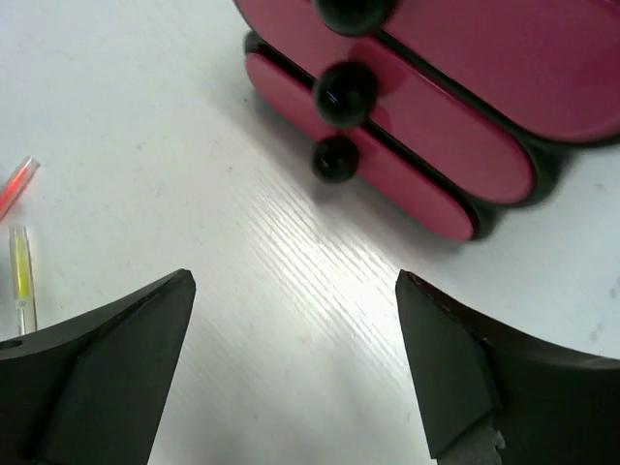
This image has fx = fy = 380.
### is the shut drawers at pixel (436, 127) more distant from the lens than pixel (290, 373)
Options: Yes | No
No

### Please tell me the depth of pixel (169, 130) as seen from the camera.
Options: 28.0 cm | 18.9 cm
28.0 cm

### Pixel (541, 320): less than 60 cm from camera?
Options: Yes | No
Yes

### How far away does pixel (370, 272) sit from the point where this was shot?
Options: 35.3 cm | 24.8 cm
24.8 cm

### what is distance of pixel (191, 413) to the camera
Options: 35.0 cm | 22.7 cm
22.7 cm

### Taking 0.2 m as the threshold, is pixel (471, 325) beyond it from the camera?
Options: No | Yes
No

